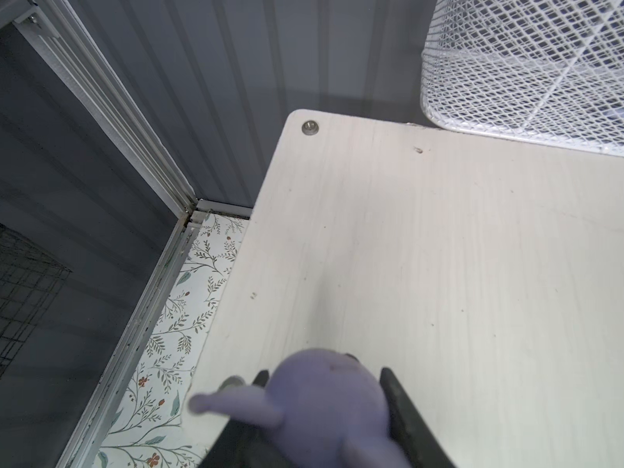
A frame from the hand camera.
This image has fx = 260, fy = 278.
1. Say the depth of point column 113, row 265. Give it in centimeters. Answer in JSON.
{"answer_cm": 48.1}
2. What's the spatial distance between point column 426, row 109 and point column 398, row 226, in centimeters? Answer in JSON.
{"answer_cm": 9.6}
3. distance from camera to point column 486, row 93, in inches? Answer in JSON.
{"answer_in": 6.4}
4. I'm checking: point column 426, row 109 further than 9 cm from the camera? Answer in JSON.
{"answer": true}
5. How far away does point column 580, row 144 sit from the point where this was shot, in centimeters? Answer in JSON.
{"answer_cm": 17.1}
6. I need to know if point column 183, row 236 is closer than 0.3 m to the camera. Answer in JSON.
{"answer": false}
